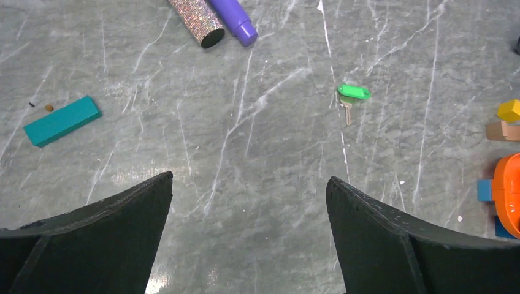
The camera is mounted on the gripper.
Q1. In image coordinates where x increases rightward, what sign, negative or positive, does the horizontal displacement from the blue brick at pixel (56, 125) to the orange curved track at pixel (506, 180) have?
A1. Positive

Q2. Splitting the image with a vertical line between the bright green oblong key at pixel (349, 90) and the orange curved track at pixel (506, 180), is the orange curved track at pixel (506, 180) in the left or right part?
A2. Right

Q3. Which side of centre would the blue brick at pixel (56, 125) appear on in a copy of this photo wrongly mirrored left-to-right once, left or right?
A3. Right

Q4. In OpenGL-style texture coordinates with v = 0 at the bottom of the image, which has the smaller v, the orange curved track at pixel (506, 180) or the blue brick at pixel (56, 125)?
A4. The orange curved track

